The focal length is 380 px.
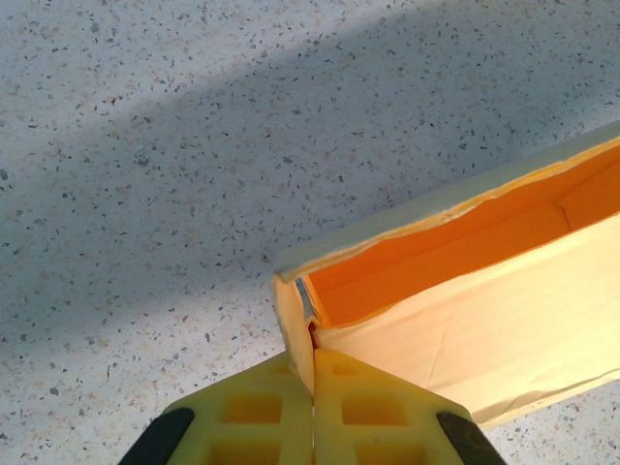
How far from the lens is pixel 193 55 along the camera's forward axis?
19.4cm

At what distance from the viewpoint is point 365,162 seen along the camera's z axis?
0.200 metres

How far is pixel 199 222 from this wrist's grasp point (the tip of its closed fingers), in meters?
0.117

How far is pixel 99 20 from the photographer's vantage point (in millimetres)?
190

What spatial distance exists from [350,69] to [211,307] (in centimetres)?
14.5

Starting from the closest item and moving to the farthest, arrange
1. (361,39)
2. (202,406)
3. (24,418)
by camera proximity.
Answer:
1. (202,406)
2. (24,418)
3. (361,39)

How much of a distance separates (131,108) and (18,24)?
2.66 inches

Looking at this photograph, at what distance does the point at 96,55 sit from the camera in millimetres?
188

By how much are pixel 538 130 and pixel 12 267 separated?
28.4 cm

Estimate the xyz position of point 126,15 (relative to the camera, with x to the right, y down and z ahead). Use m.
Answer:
(-0.094, -0.112, 0.192)

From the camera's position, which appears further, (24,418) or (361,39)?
(361,39)

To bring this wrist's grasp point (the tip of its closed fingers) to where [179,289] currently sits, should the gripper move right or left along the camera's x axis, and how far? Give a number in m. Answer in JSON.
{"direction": "left", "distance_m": 0.065}

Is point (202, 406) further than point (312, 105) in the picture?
No

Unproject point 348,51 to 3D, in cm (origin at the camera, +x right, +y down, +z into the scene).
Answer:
(2.1, -9.8, 20.4)

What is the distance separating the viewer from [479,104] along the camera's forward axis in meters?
0.211

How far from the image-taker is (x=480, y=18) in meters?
0.215

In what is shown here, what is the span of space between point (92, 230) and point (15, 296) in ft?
0.151

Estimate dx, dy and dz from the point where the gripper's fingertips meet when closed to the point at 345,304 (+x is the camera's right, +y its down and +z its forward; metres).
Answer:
(0.015, 0.000, 0.084)

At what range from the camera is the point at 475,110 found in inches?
8.27

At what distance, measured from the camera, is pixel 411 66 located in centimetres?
20.8

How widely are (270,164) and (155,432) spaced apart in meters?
0.152

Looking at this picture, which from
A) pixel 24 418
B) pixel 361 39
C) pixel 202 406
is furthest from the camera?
pixel 361 39

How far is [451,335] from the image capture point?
0.322 feet

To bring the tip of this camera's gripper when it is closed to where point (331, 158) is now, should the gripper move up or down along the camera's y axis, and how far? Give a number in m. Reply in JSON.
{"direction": "up", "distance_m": 0.073}

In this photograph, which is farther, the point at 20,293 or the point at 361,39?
the point at 361,39

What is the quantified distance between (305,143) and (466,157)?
8.9cm

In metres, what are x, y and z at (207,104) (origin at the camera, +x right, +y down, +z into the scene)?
(-0.052, -0.066, 0.193)
